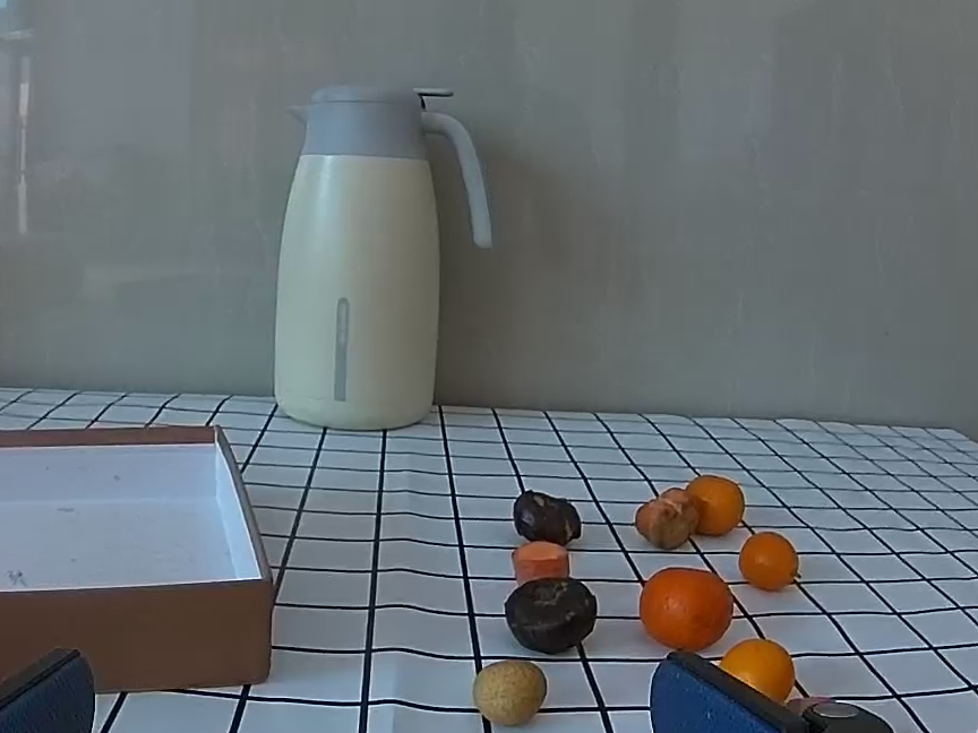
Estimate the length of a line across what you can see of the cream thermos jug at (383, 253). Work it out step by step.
True size ≈ 27.0 cm
Endpoints: (363, 430), (403, 89)
Size in the image = sqrt((403 - 363)^2 + (430 - 89)^2) = 343 px
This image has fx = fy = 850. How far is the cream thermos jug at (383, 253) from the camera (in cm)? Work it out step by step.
Distance = focal length * true size / size in the image = 850 * 27.0 / 343 = 66.9 cm
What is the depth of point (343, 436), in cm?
65.8
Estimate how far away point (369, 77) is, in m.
0.700
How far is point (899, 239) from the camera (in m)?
0.721
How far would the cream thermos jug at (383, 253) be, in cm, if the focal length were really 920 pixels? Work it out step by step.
Distance = focal length * true size / size in the image = 920 * 27.0 / 343 = 72.4 cm
